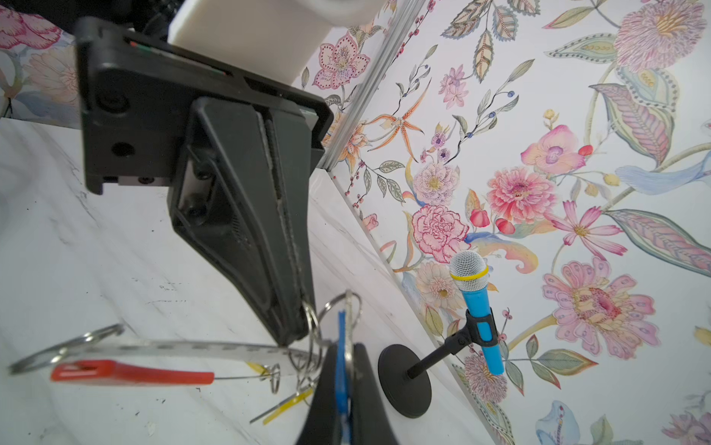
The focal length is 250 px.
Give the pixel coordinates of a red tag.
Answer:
[127,373]

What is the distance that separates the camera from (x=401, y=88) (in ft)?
2.40

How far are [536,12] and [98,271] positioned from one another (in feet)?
2.86

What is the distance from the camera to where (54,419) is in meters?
0.24

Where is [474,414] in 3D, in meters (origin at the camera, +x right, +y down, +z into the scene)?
(0.240, 0.364, 0.544)

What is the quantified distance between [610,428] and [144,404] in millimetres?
700

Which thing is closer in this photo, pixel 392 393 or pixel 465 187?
pixel 392 393

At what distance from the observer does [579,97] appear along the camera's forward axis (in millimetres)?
470

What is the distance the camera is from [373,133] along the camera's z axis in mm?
806

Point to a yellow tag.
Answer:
(289, 404)

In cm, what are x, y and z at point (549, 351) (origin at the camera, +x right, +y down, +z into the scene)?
(37.0, 22.9, 51.6)

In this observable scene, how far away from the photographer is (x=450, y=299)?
2.111 feet

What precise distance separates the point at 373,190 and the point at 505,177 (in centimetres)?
36.7

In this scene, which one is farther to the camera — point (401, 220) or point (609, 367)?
point (401, 220)

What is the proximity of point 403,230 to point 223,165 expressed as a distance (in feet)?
2.22

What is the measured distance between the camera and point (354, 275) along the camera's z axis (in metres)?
0.62

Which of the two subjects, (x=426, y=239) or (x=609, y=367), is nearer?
(x=609, y=367)

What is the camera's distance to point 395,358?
0.51m

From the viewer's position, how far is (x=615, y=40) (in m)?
0.44
